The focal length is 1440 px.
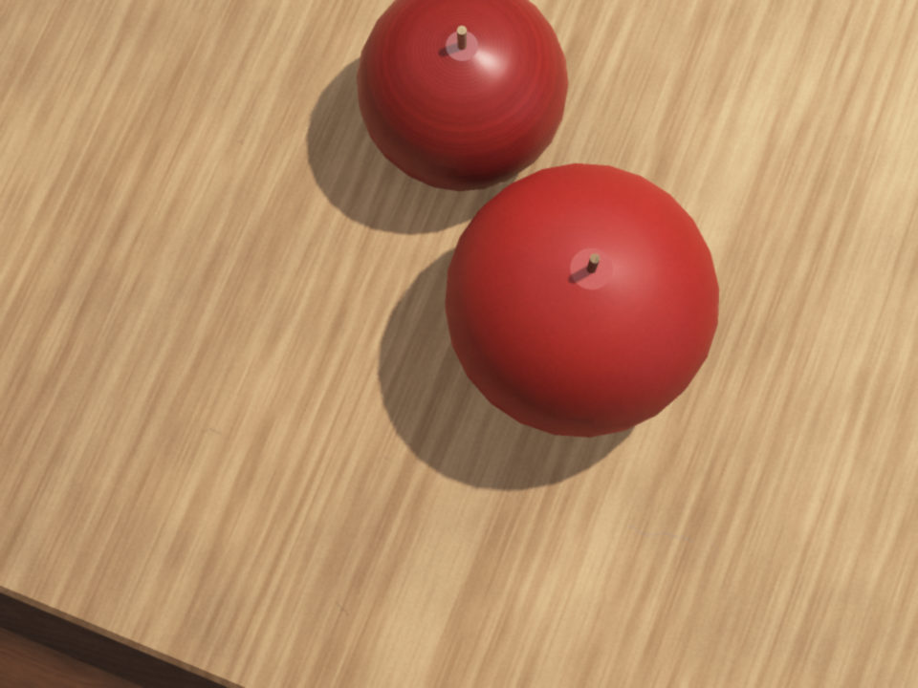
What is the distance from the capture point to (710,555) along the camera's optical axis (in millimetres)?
420

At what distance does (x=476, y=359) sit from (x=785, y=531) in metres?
0.111

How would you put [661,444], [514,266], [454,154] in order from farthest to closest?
[661,444], [454,154], [514,266]

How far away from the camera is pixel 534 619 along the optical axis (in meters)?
0.416

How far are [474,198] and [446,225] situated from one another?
1.2cm

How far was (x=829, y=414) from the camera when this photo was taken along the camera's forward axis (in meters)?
0.428

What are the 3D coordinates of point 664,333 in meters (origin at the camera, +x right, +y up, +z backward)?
(0.053, 0.003, -0.369)

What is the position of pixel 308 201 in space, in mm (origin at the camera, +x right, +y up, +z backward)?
(-46, 44, -442)

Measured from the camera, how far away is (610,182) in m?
0.379

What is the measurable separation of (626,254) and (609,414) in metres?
0.043

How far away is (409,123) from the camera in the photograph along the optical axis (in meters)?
0.397

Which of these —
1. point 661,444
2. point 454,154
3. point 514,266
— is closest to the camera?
point 514,266

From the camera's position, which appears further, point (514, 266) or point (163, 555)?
point (163, 555)

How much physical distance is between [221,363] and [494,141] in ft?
0.354

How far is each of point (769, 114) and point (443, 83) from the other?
11.5 cm

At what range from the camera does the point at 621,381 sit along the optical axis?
1.214 feet

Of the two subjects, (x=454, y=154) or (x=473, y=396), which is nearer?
(x=454, y=154)

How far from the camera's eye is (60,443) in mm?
427

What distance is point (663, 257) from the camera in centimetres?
37.0

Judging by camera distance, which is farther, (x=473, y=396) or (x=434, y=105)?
(x=473, y=396)

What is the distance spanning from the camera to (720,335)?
433mm

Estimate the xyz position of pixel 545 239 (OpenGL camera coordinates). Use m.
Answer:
(0.022, 0.027, -0.369)

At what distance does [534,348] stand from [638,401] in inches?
1.28
